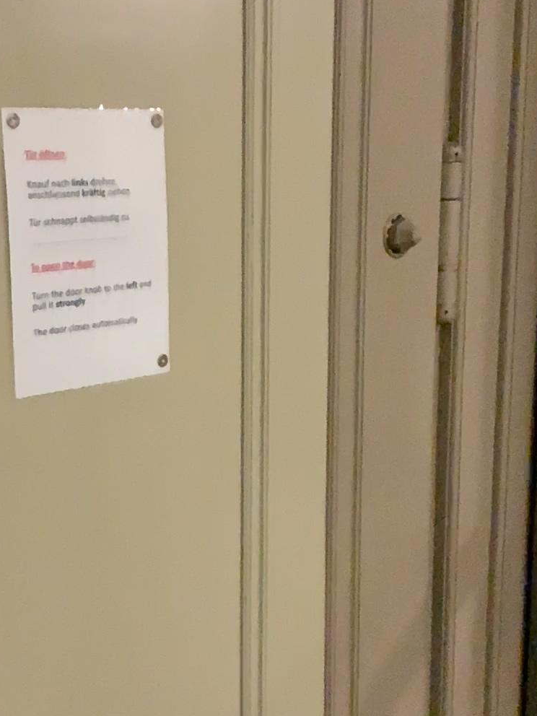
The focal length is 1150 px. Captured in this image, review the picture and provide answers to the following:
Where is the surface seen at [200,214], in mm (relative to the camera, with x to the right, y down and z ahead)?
(-79, -166, 1323)

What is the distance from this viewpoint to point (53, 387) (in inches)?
47.6

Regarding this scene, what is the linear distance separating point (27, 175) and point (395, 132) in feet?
1.87

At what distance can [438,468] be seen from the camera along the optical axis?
1.73 metres

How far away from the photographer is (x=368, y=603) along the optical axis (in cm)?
161

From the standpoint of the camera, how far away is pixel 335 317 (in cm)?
145

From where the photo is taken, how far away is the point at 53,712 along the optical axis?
4.16 ft

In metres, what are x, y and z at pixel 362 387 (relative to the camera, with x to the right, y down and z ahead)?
(0.12, 0.04, 1.53)

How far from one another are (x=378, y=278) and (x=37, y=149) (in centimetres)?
55

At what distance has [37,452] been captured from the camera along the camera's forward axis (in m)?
1.21

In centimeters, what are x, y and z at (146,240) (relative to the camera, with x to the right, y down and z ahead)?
(-14, -13, 127)

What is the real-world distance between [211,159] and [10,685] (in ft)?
2.05

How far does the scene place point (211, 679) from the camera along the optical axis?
56.4 inches

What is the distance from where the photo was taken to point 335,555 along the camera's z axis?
4.97 feet

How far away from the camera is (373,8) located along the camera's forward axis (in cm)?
146
